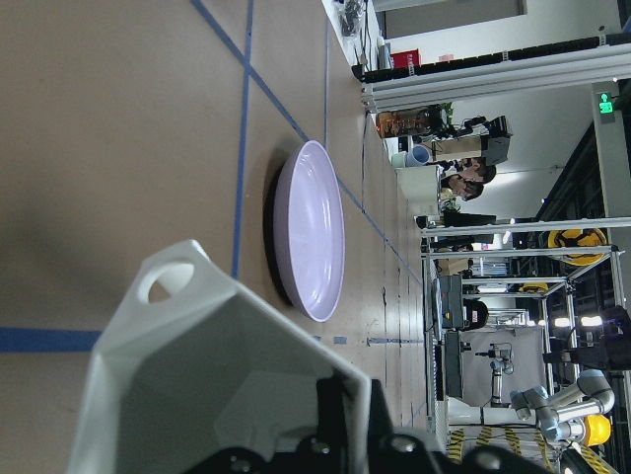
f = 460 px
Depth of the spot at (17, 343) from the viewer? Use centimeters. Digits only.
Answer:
18.6
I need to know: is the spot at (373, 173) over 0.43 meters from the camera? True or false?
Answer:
True
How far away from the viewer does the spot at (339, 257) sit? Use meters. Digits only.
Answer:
0.594
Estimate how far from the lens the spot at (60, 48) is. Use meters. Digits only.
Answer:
0.213
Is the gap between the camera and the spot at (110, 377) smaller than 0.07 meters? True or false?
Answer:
False
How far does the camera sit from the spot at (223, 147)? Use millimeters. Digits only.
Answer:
359
